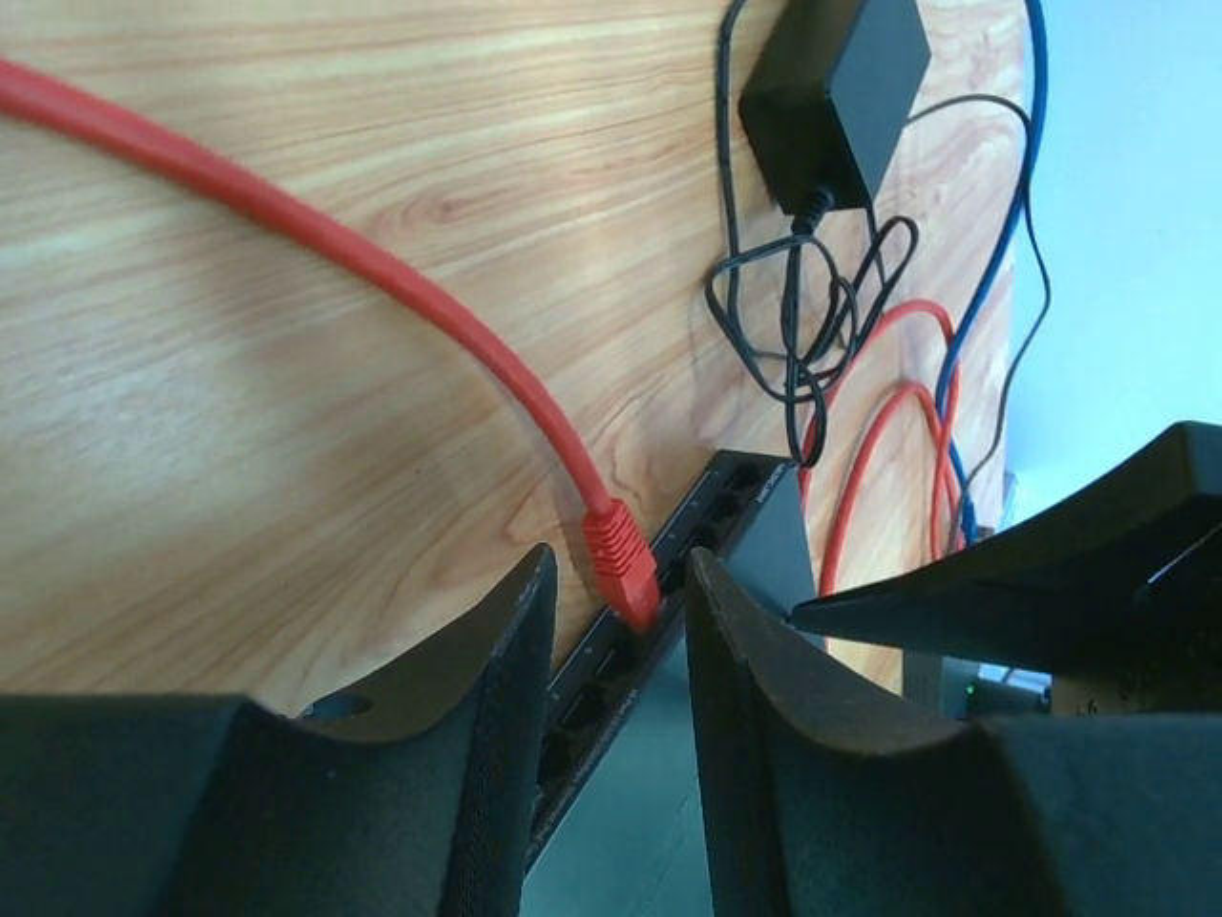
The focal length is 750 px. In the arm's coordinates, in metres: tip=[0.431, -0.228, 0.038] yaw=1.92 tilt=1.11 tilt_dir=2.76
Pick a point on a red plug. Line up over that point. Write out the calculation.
Red plug: pixel (625, 568)
Going straight down, the gripper lands at: (517, 545)
Error right in the picture ≈ 0.021 m
Error up in the picture ≈ -0.008 m
Picture right, in the arm's axes = (cos(yaw), sin(yaw)) = (cos(1.92), sin(1.92)) = (-0.342, 0.940)
Picture up, in the arm's axes = (-sin(yaw), cos(yaw)) = (-0.940, -0.342)
Move = error right × picture right + error up × picture up = 0.021 × (-0.342, 0.940) + (-0.008) × (-0.940, -0.342) = (0.000, 0.022) m
Target = tip + move = (0.431, -0.228) + (0.000, 0.022) = (0.431, -0.206) m
Distance to move = √(0.000² + 0.022²) = 0.022 m
Already lined up (within 0.02 m)? 0.022 ≥ 0.02, so no
